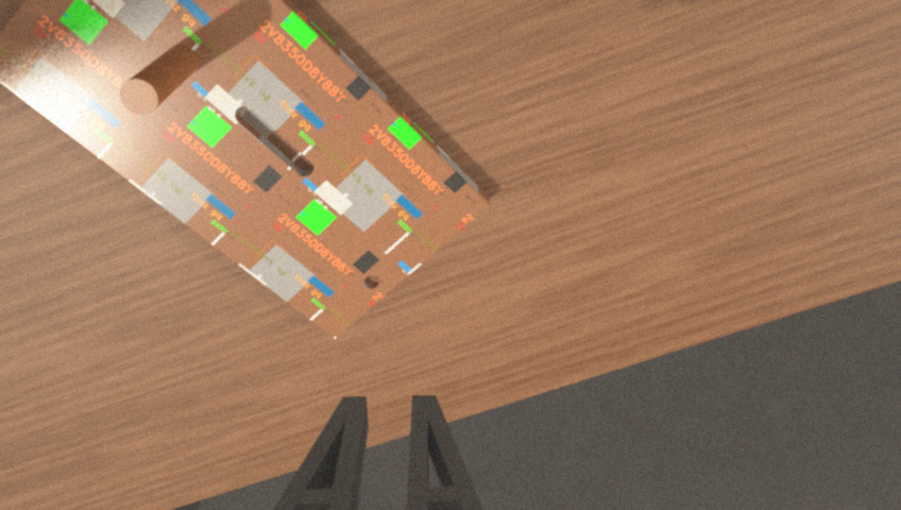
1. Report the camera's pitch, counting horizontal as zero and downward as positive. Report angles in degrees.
61
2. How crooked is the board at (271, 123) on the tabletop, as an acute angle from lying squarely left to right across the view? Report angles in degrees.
47
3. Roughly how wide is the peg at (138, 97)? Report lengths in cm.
1.1
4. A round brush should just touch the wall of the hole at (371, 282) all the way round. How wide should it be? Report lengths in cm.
0.7
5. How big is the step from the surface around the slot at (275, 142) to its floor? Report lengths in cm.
0.6
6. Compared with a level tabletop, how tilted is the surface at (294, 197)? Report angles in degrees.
0
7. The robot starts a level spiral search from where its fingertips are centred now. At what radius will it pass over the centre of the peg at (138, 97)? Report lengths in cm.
8.3
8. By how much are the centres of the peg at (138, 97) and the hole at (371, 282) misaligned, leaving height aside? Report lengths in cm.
11.5
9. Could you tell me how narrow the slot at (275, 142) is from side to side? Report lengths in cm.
0.8
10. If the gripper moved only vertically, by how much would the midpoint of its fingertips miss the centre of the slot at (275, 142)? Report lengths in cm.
4.5
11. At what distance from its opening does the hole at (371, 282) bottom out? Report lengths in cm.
0.4
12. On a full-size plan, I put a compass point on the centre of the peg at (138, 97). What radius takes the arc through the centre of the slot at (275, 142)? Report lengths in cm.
4.3
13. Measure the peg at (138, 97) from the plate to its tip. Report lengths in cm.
4.8
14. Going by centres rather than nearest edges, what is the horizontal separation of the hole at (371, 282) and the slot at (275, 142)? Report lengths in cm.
7.3
